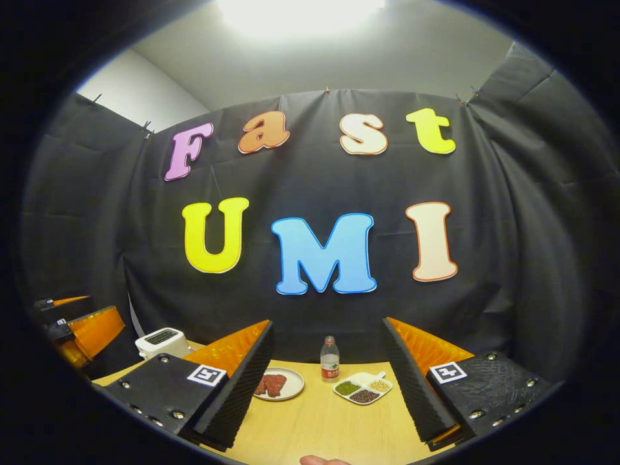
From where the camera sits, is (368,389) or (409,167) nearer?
(368,389)

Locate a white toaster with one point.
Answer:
[159, 341]

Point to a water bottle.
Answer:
[330,358]

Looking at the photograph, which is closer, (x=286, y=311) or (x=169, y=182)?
(x=286, y=311)

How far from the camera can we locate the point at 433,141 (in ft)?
2.15

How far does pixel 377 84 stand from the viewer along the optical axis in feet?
4.02

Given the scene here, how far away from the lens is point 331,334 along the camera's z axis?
0.68 metres

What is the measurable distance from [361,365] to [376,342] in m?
0.13

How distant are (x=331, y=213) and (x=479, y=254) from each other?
1.919ft

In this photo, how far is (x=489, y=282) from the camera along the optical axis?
0.54 metres

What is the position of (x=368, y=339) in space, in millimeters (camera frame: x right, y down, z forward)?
(210, 448, 649)

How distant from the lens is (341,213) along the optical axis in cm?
70.9

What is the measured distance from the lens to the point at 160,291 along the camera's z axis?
29.47 inches

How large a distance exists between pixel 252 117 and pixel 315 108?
0.963 feet

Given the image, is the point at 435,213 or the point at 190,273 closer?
the point at 435,213

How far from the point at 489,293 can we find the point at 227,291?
102.4 cm

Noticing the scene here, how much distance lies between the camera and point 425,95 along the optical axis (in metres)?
0.68

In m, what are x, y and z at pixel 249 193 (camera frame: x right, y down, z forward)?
(-0.232, -0.169, 0.758)

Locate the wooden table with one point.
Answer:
(323, 423)

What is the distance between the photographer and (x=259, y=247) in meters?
0.75
